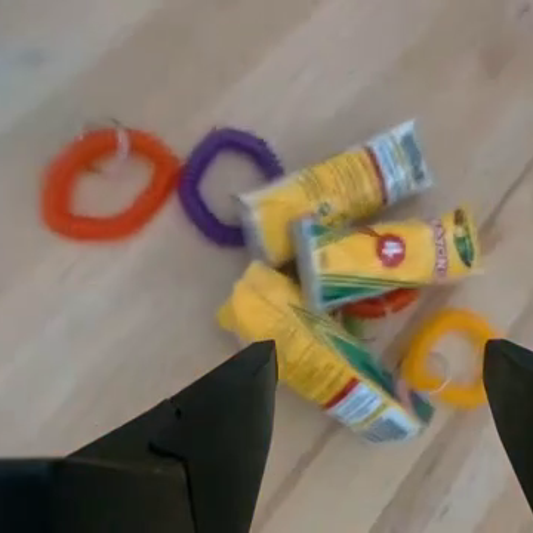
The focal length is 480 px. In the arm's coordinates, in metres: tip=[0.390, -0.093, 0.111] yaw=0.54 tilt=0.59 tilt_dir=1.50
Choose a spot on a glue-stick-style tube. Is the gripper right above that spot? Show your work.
Glue-stick-style tube: at (342, 190)
Spot straight below the gripper: (290, 345)
Gap right in the picture ≈ 0.023 m
Gap up in the picture ≈ 0.066 m
Picture right, in the arm's axes = (cos(yaw), sin(yaw)) = (cos(0.54), sin(0.54)) = (0.858, 0.514)
Picture up, in the arm's axes = (-sin(yaw), cos(yaw)) = (-0.514, 0.858)
Move = gap right · picture right + gap up · picture up = 0.023 · (0.858, 0.514) + 0.066 · (-0.514, 0.858) = (-0.014, 0.068) m
Target = tip + move = (0.390, -0.093) + (-0.014, 0.068) = (0.376, -0.025) m
Length of the move = √((-0.014)² + 0.068²) = 0.069 m
Lined up (within 0.02 m)? 0.069 ≥ 0.02, so no
